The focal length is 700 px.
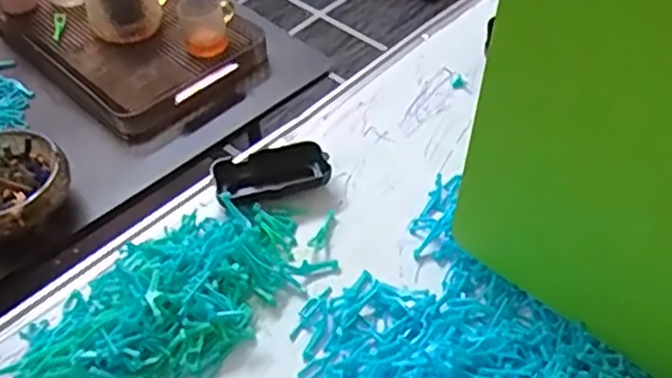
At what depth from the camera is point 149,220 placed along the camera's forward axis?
0.643 m

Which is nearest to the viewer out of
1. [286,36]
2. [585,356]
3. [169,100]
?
[585,356]

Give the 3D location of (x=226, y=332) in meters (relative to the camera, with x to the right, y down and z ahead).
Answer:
(-0.087, 0.114, 0.551)

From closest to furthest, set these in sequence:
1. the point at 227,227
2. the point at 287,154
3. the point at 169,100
the point at 227,227 < the point at 287,154 < the point at 169,100

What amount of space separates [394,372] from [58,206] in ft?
1.478

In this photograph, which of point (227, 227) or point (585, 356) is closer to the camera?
point (585, 356)

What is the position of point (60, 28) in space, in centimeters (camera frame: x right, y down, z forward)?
(-38.2, -22.2, 97.0)

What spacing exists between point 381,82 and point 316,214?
21.2 cm

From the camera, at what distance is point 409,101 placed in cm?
76.4

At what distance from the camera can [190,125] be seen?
0.907 metres

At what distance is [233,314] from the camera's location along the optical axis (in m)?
0.550

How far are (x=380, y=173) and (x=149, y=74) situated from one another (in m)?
0.402

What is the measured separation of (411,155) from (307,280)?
0.188 meters

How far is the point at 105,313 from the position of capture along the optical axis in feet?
1.775

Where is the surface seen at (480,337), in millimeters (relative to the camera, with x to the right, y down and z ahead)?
(113, 116, 542)

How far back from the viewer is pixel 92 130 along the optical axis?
36.17 inches

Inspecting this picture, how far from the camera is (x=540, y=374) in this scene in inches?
20.04

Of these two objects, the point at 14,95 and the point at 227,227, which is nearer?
the point at 227,227

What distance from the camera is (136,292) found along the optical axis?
21.24 inches

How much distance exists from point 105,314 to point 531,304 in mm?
343

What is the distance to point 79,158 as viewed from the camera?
2.931 ft

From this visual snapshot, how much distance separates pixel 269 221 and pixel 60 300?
187 millimetres

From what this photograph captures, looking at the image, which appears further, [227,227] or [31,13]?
[31,13]
